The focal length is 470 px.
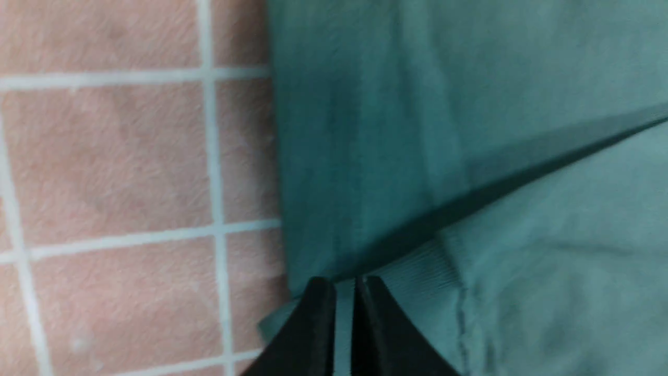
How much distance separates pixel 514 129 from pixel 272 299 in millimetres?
87

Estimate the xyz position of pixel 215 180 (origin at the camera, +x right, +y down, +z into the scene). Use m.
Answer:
(-0.032, -0.003, 0.123)

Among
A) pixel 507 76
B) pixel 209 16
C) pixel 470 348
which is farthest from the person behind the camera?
pixel 470 348

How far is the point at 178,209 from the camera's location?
0.123 meters

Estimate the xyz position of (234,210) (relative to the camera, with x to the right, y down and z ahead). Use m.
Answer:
(-0.027, 0.004, 0.127)

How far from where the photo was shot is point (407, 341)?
0.277 feet

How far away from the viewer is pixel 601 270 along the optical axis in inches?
6.50

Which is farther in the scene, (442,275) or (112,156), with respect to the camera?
(442,275)

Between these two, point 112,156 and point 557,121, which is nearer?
point 112,156

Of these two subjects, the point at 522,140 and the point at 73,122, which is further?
the point at 522,140

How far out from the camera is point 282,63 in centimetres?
11.7

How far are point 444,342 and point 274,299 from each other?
0.191 ft

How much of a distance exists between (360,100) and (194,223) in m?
0.055

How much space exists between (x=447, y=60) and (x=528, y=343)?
0.338ft

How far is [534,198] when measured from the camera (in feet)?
0.484

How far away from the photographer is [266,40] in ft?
0.382

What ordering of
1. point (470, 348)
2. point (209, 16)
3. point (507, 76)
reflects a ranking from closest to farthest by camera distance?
point (209, 16) → point (507, 76) → point (470, 348)

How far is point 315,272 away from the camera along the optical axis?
5.35 inches

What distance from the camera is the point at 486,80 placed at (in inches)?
5.18

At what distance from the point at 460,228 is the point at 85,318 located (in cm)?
10.8

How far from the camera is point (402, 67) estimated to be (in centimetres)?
12.5

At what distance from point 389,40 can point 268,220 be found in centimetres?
5.8

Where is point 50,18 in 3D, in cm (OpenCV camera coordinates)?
(-6.4, -3.9, 10.5)
